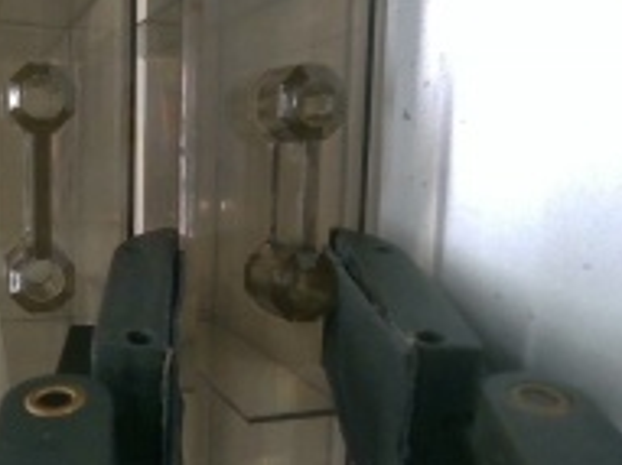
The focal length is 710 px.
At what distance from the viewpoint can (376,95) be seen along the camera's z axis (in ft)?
0.340

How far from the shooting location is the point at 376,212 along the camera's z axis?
104 millimetres

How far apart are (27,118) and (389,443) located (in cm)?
6.5

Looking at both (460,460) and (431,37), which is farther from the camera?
(431,37)

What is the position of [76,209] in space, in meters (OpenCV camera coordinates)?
(-0.034, -0.003, 0.097)

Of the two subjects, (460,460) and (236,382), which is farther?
(236,382)

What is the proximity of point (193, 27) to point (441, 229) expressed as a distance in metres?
0.044

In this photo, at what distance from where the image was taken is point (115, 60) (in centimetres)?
9.0

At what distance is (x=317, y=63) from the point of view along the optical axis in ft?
0.317

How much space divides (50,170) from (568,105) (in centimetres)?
6.7

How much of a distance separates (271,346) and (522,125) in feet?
0.140

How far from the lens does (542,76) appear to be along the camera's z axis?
0.090m

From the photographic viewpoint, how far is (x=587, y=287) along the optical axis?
8.5cm

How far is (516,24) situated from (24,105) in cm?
6.5

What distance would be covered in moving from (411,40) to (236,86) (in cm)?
2.8

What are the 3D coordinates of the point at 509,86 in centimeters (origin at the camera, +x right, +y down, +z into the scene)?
(2.4, -1.8, 9.4)

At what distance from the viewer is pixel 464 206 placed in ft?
0.332

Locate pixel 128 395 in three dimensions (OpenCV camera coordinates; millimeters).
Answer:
(-18, 17, 69)

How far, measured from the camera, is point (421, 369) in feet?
0.232

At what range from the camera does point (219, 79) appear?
93mm
